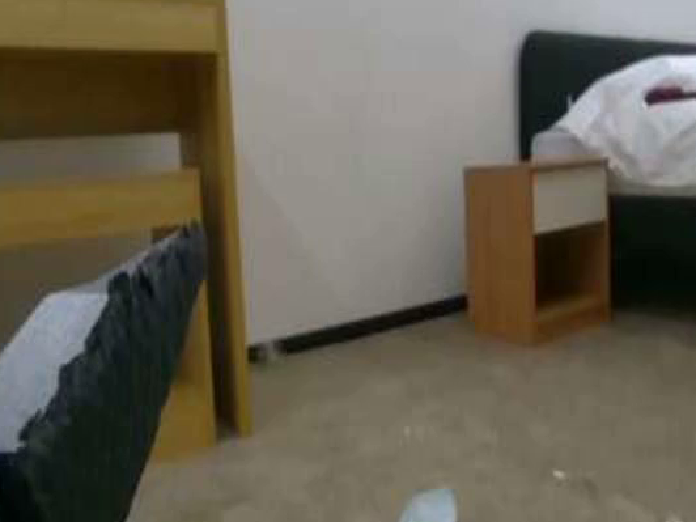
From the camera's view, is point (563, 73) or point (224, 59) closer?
point (224, 59)

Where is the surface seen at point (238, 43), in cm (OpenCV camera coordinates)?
(-33.4, -51.0, 203.8)

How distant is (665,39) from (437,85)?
1.440 meters

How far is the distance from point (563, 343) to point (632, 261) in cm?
50.7

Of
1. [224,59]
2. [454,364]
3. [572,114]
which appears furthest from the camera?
[572,114]

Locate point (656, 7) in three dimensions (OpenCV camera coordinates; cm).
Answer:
(152.0, -94.1, 299.8)

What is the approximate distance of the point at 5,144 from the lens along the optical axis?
1770mm

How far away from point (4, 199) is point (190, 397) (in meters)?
0.493

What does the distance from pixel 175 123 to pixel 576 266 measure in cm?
136.7

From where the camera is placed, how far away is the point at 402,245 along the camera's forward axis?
236.2 centimetres

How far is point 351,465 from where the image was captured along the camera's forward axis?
1.375 metres

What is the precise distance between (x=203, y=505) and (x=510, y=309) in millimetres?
1142

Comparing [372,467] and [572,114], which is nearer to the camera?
[372,467]

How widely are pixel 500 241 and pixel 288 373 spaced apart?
0.751m

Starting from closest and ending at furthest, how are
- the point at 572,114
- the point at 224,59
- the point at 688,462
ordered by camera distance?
the point at 688,462
the point at 224,59
the point at 572,114

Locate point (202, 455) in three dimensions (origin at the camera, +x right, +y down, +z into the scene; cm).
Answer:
(-32.3, 32.9, 148.8)

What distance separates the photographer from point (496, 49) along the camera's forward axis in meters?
2.532

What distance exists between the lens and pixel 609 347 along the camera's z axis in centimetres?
191.0

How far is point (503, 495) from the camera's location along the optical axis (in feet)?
3.882

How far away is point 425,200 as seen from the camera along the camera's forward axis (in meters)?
2.406

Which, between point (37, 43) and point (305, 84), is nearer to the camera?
point (37, 43)

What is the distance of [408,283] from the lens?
2.378 meters

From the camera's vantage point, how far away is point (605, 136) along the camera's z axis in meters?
2.196
